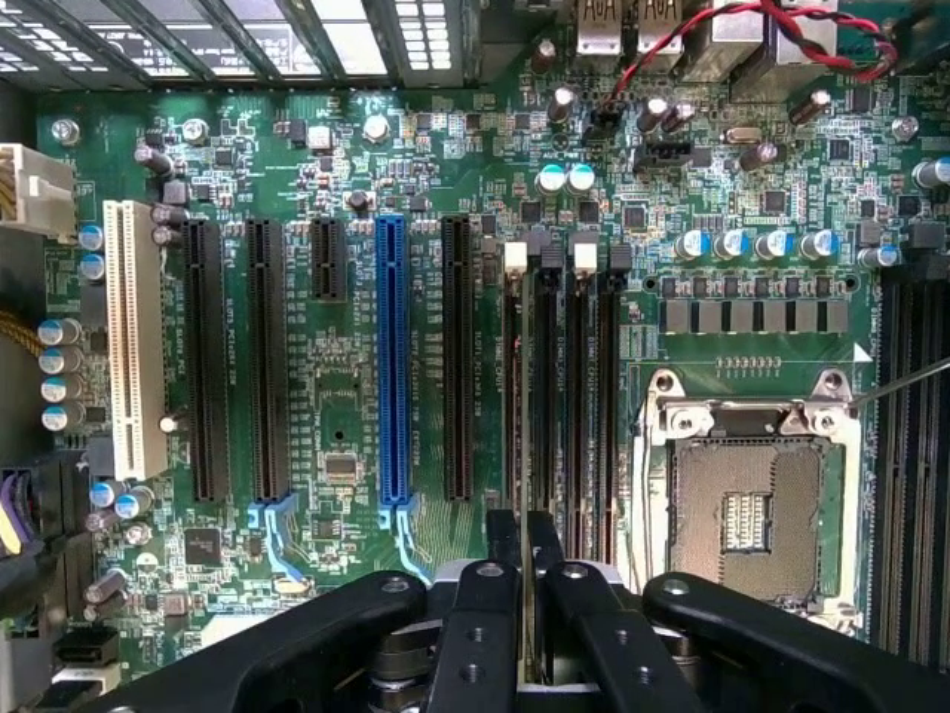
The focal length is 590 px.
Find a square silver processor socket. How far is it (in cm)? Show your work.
Position in the image: (750, 513)
Edges: (631, 492), (859, 496)
Span in the image = √((859 − 631)² + (496 − 492)²) = 228 px
True span ≈ 7.7 cm
Depth = focal length × true span / span in the image = 590 × 7.7 / 228 = 19.9 cm
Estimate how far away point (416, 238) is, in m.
0.191
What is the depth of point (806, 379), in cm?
19.3
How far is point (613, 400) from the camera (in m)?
0.189
